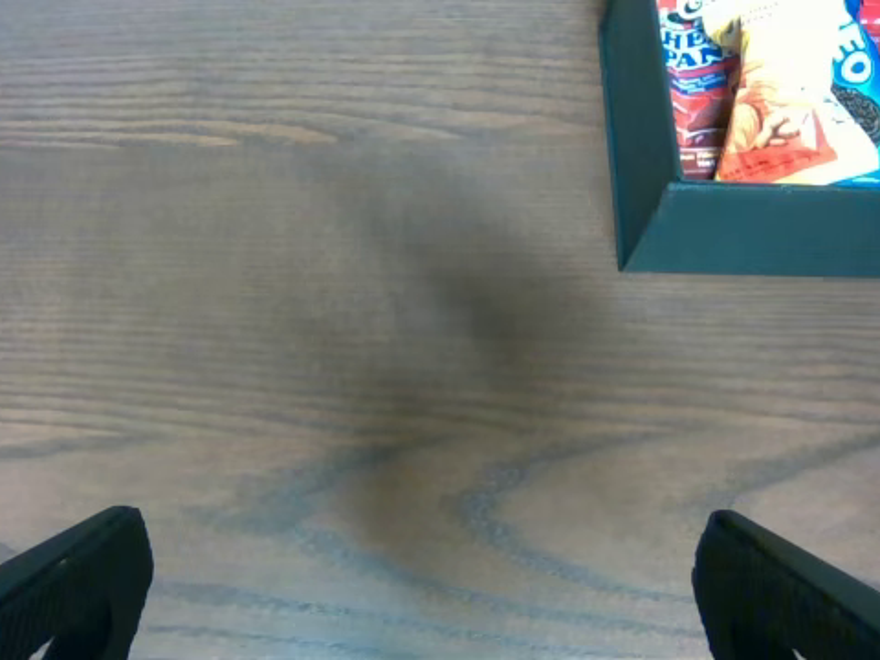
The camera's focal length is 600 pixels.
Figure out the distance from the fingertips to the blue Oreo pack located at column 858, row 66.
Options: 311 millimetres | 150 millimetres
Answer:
311 millimetres
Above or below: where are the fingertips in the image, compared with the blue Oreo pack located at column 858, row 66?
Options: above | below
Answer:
below
